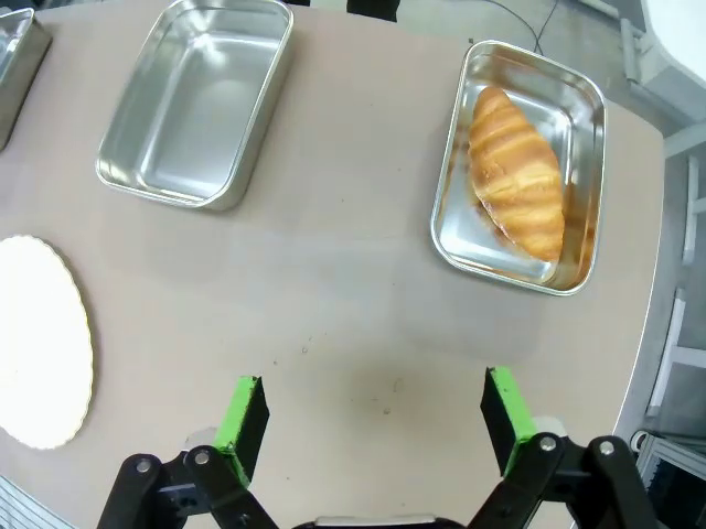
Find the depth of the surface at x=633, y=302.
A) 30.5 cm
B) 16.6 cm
A) 30.5 cm
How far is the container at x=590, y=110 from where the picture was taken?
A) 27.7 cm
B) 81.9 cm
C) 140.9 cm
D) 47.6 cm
A) 27.7 cm
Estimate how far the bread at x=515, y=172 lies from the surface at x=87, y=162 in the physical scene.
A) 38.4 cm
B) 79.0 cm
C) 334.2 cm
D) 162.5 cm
A) 38.4 cm
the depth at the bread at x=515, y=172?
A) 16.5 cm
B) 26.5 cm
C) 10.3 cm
B) 26.5 cm
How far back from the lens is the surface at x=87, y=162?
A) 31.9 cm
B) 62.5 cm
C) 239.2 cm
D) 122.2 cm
A) 31.9 cm
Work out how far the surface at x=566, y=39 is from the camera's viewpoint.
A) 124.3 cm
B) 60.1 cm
A) 124.3 cm
